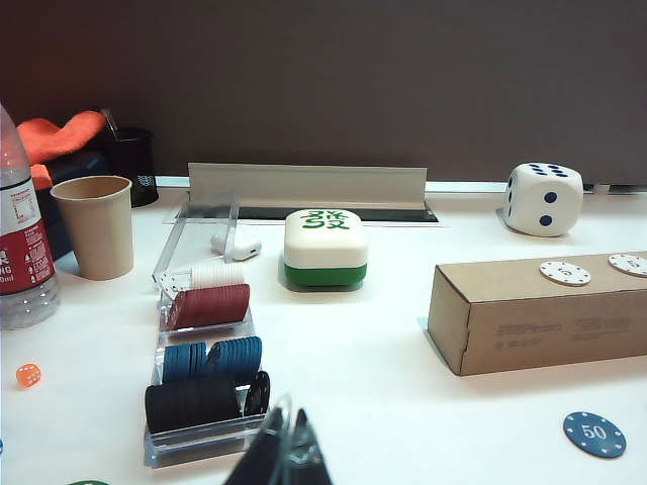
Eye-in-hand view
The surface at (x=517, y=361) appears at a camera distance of 37.0 cm.
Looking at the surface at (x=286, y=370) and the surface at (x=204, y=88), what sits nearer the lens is the surface at (x=286, y=370).
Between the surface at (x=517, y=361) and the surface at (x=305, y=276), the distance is 20.7 cm.
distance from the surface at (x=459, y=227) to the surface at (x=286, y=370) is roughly 37.1 cm
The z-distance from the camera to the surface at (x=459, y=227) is 64.3 cm.
